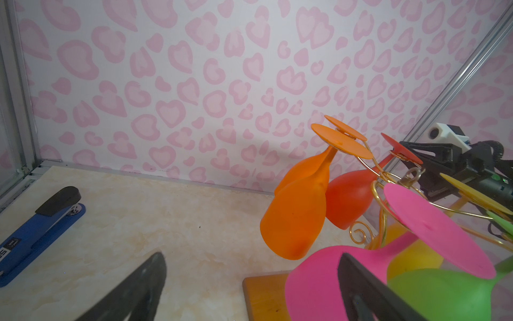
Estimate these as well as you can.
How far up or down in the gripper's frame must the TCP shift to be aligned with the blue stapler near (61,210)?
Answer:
13.0 cm down
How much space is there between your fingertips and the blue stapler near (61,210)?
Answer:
40.8 cm
